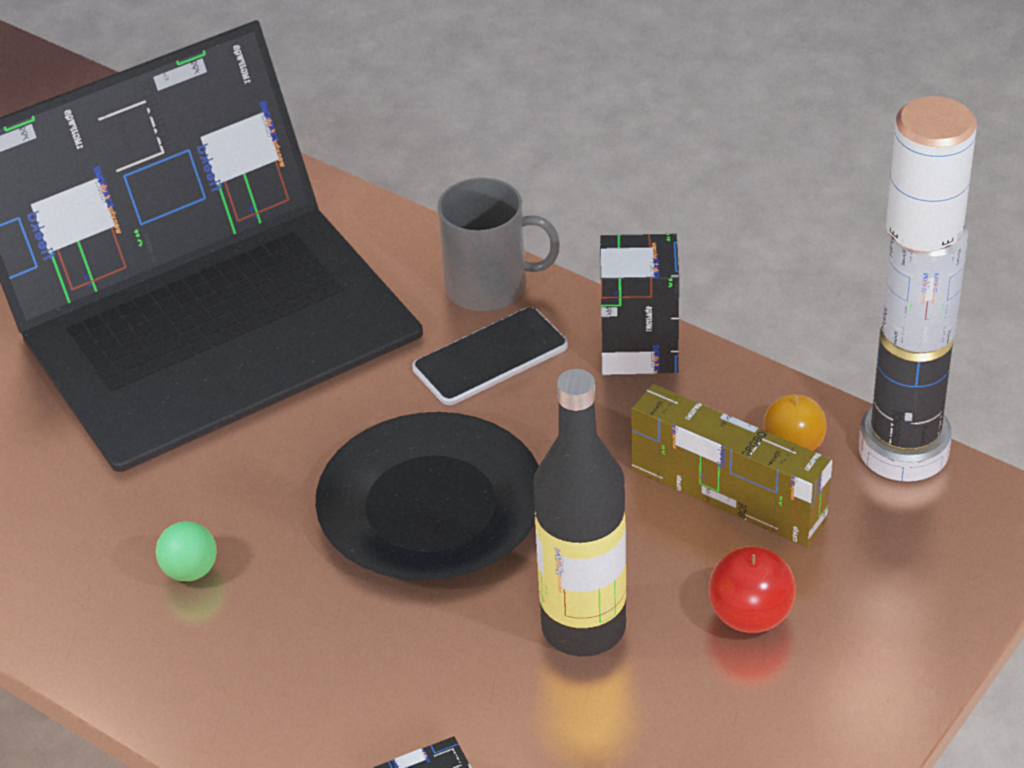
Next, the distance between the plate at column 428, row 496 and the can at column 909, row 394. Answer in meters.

0.46 m

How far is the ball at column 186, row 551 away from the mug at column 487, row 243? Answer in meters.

0.45 m

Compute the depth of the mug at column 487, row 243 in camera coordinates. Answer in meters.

2.26 m

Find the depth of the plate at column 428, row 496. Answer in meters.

2.14 m

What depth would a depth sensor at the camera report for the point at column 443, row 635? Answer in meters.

2.02 m

